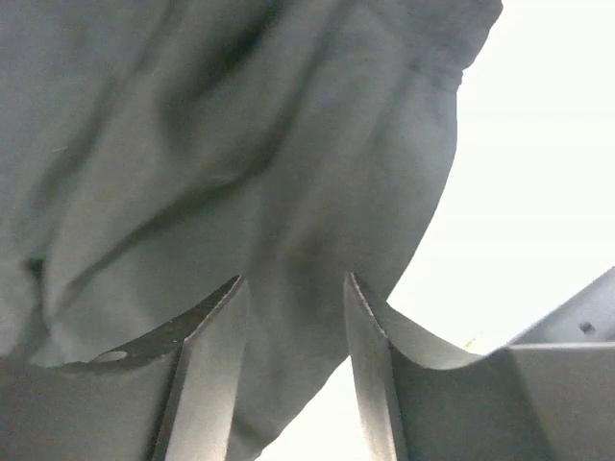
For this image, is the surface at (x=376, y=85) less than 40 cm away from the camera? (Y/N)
Y
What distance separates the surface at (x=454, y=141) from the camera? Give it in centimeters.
Roughly 18.8 cm
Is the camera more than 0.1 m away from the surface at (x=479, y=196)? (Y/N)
Y
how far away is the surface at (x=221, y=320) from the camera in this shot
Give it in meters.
Roughly 0.108 m
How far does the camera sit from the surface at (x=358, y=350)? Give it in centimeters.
Roughly 11.4 cm
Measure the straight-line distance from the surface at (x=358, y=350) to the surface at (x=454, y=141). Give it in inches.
Roughly 4.9 in
